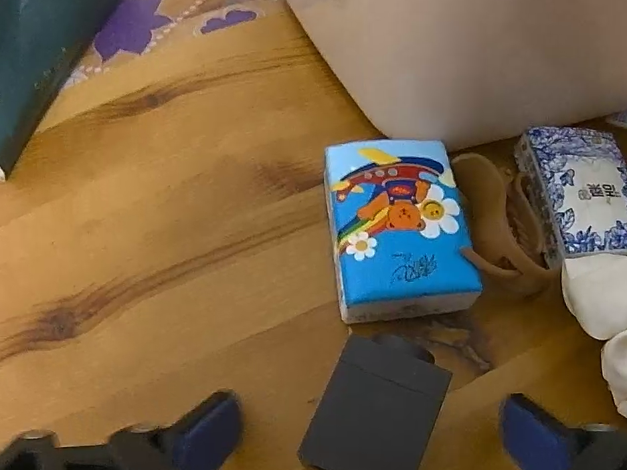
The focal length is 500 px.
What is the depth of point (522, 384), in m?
0.179
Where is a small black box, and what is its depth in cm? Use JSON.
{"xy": [373, 420], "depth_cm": 13.9}
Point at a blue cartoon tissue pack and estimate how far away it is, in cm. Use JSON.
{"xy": [400, 225], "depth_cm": 17.5}
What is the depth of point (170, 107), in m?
0.223
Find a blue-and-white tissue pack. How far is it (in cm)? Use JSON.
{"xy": [587, 192], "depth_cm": 19.4}
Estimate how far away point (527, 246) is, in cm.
18.7
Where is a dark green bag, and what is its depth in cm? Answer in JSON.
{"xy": [18, 52], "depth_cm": 18.6}
